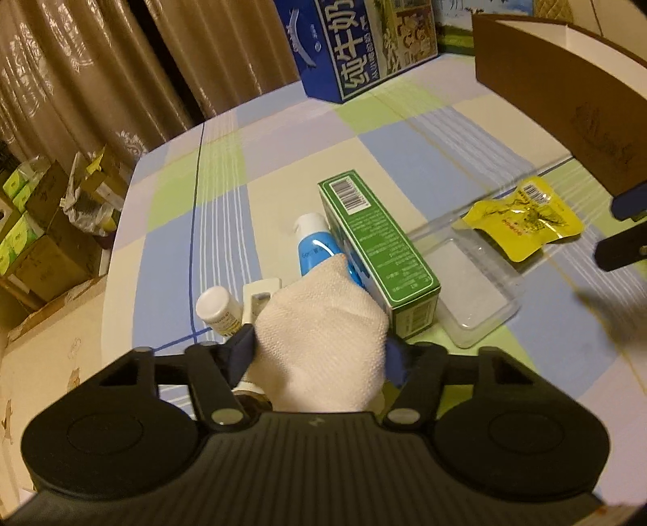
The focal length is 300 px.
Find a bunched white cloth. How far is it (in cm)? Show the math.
Position in the image: (323, 331)
Edges: (255, 328), (385, 338)
Size in pixels = sqrt((385 - 255)^2 + (338 - 328)^2) = 130 px
Actual size ≈ 6.2 cm
Depth = focal length * actual size / size in pixels = 300 * 6.2 / 130 = 14.3 cm
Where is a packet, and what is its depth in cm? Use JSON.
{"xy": [525, 218], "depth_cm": 19.4}
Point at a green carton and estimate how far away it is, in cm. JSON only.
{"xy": [375, 251], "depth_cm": 17.0}
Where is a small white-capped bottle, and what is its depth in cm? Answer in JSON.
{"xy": [218, 309], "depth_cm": 19.1}
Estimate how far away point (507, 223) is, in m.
0.194
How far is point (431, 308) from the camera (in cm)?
16.5
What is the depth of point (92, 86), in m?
0.952
